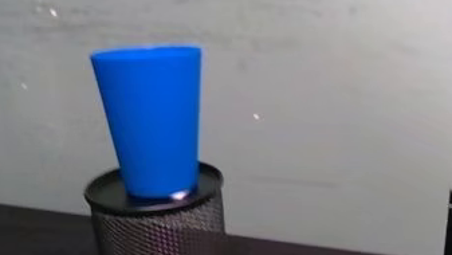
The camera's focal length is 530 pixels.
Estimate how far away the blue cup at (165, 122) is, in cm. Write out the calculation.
True span ≈ 4.9 cm
Endpoints: (109, 122), (197, 122)
Span in the image = 197 - 109 = 88 px
Distance from the camera = focal length * true span / span in the image = 530 * 4.9 / 88 = 29.5 cm
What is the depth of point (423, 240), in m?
0.705
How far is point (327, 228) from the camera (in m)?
0.749
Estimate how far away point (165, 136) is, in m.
0.293
